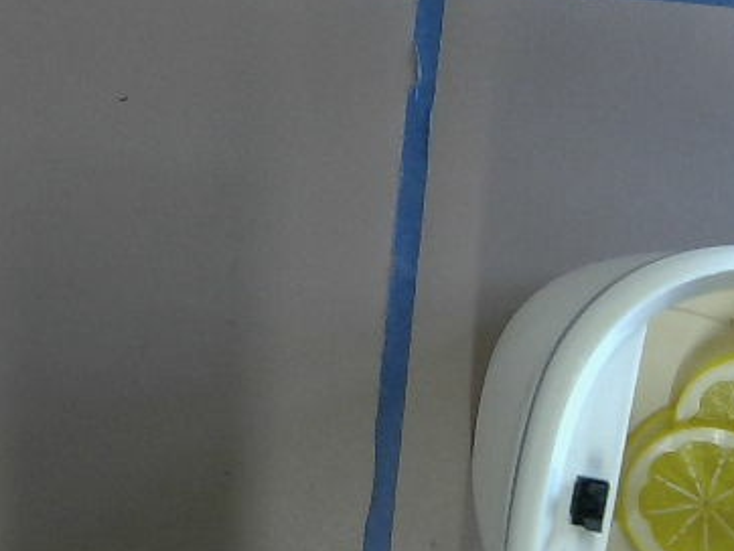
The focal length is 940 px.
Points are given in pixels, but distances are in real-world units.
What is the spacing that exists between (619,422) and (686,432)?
12.5cm

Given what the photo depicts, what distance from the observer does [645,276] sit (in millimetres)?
218

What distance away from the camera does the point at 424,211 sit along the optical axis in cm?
35.1

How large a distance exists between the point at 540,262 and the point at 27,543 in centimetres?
22.0

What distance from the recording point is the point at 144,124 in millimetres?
349

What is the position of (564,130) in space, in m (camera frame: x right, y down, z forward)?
(0.074, -0.054, 0.350)

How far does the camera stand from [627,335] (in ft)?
0.710

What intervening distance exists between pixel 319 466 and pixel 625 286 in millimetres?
171

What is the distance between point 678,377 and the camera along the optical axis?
1.114 feet

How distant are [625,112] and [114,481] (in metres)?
0.236

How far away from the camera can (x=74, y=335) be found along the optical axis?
352 mm

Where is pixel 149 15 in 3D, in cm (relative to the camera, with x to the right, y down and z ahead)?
(-8.1, -9.7, 34.8)

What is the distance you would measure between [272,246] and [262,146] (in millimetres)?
37

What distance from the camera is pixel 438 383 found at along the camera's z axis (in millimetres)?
353

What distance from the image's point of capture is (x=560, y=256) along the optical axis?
0.352 metres

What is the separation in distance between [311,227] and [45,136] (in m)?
0.105

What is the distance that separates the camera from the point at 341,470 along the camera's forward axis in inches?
13.92

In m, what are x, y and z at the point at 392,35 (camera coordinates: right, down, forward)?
(0.009, -0.090, 0.348)
